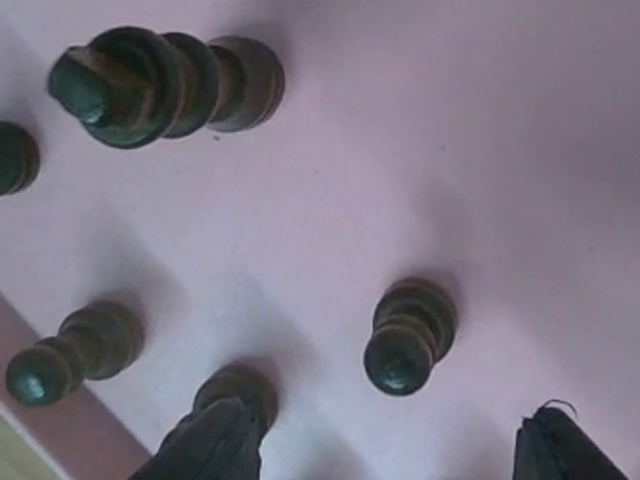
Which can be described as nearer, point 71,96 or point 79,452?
point 71,96

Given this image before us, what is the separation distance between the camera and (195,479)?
7.1 cm

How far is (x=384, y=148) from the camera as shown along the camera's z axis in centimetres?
13.7

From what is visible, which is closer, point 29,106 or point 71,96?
point 71,96

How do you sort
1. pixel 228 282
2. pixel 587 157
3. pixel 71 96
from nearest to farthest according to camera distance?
pixel 71 96, pixel 587 157, pixel 228 282

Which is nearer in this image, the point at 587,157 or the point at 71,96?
the point at 71,96

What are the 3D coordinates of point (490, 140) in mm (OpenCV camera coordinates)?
(31, -18, 132)

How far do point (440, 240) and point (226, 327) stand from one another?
0.154ft

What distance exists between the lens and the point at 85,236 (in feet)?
0.518

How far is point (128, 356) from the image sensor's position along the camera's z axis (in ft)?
0.508

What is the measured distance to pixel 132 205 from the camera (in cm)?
15.4

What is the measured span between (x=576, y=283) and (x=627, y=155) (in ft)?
0.081

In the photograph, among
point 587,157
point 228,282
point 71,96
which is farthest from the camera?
point 228,282

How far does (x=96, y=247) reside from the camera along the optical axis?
158 millimetres

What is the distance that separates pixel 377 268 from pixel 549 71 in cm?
4.8

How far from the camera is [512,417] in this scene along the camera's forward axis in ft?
0.461

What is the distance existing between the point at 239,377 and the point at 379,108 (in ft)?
0.192

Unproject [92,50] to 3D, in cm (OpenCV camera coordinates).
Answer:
(-2.9, -2.4, 9.7)

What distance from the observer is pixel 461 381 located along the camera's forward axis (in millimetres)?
142

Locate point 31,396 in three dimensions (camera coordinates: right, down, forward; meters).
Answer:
(-0.049, 0.027, 0.136)

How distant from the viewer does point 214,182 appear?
5.82 inches

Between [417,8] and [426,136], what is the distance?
0.076ft
